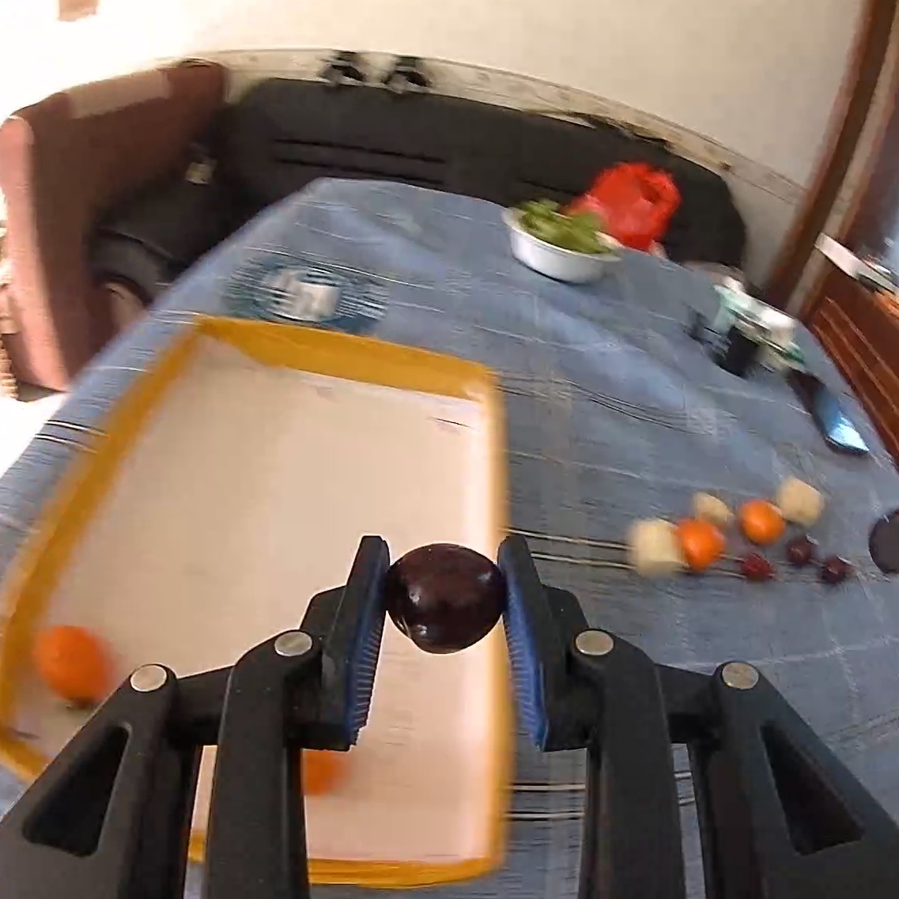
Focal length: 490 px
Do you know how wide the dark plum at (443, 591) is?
1.0 inches
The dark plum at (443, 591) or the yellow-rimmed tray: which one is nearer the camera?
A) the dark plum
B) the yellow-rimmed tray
A
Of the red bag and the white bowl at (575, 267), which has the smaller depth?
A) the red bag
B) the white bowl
B
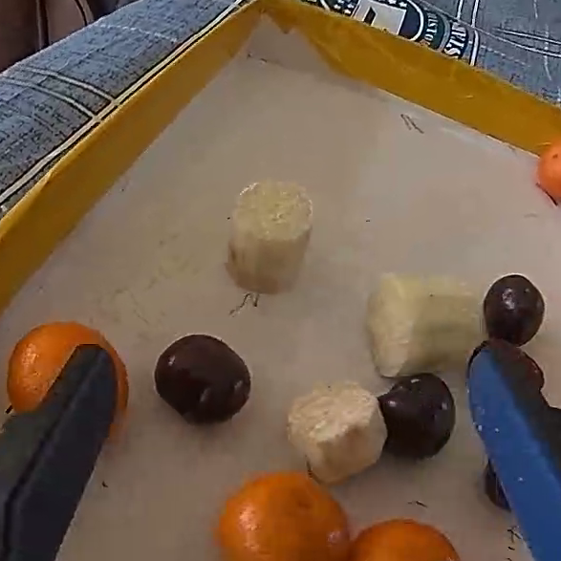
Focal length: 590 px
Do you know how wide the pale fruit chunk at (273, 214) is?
1.1 inches
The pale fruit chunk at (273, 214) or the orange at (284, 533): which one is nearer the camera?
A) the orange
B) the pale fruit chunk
A
